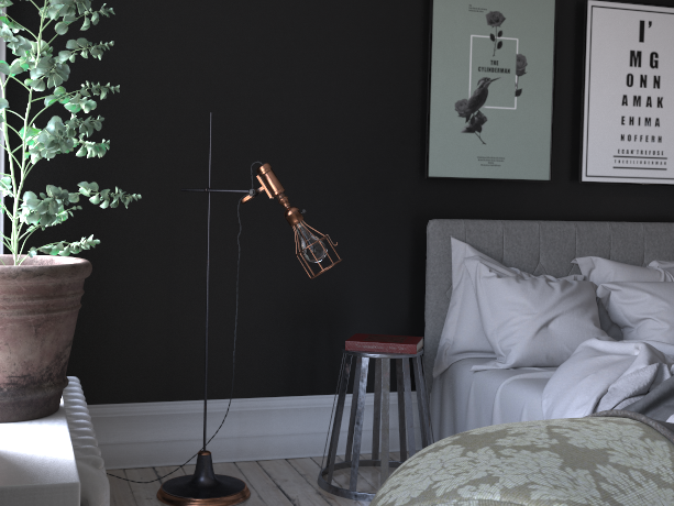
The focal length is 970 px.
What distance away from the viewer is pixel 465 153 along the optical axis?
5448 mm

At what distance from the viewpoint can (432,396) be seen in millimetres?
5290

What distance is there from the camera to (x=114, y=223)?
4926mm

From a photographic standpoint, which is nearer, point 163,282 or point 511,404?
point 511,404

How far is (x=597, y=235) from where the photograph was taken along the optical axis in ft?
18.4

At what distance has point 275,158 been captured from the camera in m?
5.16

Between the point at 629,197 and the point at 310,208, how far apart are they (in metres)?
2.00

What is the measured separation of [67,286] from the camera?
2.13 metres

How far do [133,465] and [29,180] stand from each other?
60.3 inches

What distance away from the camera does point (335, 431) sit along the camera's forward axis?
471cm

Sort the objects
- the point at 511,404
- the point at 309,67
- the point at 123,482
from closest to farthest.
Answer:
the point at 511,404 → the point at 123,482 → the point at 309,67

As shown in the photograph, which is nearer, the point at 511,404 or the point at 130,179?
the point at 511,404

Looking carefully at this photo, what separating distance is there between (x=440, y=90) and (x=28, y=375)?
3.69 metres

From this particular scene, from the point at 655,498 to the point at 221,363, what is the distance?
164 inches

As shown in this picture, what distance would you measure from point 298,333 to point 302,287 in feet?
0.82

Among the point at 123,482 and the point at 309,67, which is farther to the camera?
the point at 309,67

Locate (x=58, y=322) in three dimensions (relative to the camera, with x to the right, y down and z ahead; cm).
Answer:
(-61, 15, 213)

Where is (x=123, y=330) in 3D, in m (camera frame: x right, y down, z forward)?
(-1.09, 0.39, 4.98)

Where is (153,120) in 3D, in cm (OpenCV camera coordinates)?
(-94, -68, 495)

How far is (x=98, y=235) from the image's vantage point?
4.91m

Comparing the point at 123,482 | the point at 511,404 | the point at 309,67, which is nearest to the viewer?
the point at 511,404

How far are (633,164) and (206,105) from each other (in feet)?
8.42

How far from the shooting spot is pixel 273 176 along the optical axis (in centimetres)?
443
